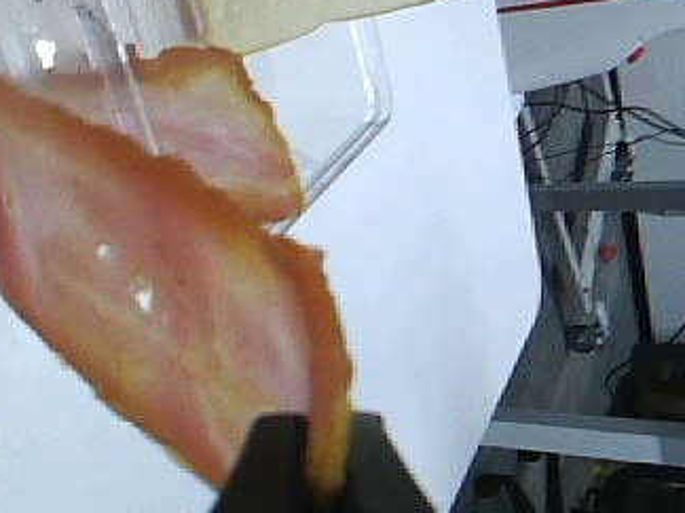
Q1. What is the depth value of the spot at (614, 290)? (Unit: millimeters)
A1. 3781mm

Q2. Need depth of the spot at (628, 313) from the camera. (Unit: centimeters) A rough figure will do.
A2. 395cm

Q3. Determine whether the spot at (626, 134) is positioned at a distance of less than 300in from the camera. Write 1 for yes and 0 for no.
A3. 1

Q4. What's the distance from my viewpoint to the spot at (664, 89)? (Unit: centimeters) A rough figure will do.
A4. 353cm

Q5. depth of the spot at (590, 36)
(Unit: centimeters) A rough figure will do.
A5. 177cm

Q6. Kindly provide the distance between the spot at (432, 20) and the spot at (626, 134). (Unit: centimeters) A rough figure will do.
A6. 324cm

